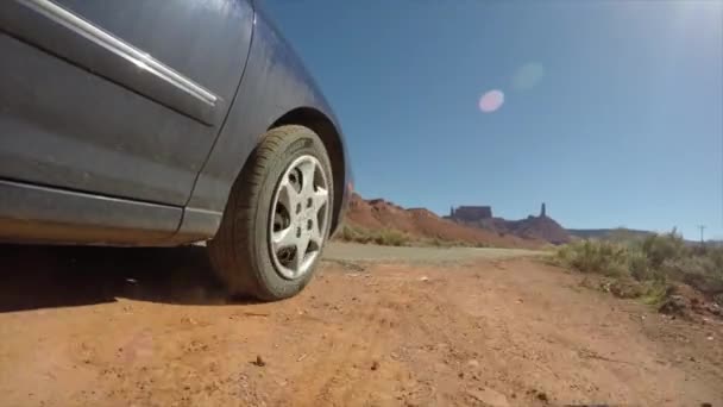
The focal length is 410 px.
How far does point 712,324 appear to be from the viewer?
249 cm

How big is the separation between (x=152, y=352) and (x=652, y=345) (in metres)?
2.25

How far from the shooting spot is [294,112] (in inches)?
88.6

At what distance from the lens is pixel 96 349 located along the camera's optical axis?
1.24 metres

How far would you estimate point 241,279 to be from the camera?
1.84m

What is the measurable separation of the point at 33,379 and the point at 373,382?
0.92 metres

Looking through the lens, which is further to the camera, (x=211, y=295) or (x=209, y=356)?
(x=211, y=295)

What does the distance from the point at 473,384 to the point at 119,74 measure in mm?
1474

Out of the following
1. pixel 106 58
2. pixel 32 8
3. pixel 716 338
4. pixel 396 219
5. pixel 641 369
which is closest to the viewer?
pixel 32 8

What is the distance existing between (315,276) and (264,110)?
4.47 ft

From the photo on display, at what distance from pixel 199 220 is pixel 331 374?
0.78 m

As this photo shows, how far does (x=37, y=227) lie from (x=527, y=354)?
175cm

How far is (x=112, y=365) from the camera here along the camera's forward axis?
1174mm

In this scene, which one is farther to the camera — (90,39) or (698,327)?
(698,327)

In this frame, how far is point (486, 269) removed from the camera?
415 cm

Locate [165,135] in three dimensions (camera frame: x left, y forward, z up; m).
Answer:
(0.68, 1.41, 0.24)

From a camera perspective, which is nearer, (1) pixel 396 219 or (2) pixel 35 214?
(2) pixel 35 214

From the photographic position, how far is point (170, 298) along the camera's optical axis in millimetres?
1818

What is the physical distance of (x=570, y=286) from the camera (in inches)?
141

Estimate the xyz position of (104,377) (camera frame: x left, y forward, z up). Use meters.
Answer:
(0.71, 1.11, -0.48)

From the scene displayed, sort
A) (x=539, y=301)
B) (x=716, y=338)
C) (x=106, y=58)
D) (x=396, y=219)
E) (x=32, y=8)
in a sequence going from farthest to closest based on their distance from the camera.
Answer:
1. (x=396, y=219)
2. (x=539, y=301)
3. (x=716, y=338)
4. (x=106, y=58)
5. (x=32, y=8)

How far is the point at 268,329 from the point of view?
159cm

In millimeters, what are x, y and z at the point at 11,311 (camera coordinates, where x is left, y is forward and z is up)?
(1190, 1379, -366)
